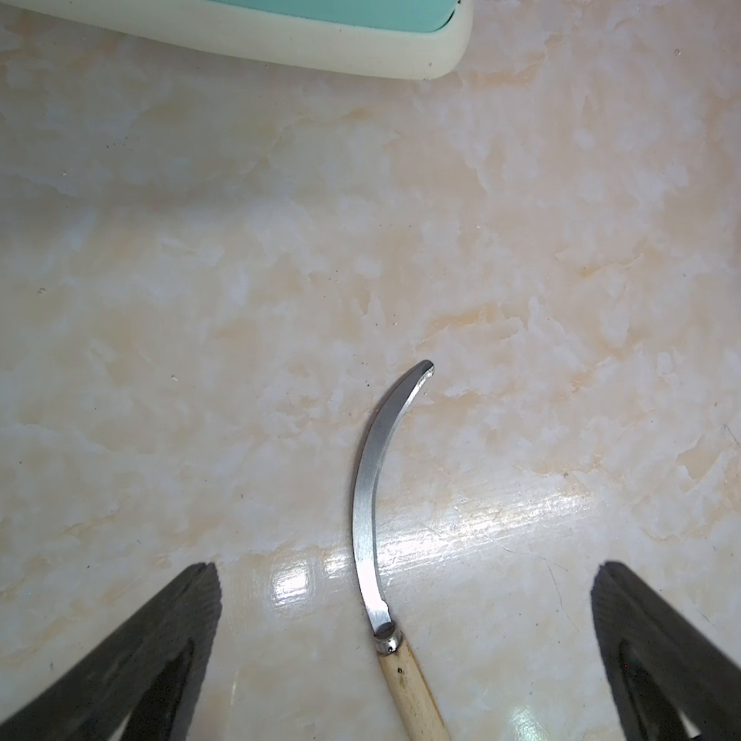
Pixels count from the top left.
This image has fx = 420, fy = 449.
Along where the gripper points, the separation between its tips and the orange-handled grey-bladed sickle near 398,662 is 8.3 centimetres.
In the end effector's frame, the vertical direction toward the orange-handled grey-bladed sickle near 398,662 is down.
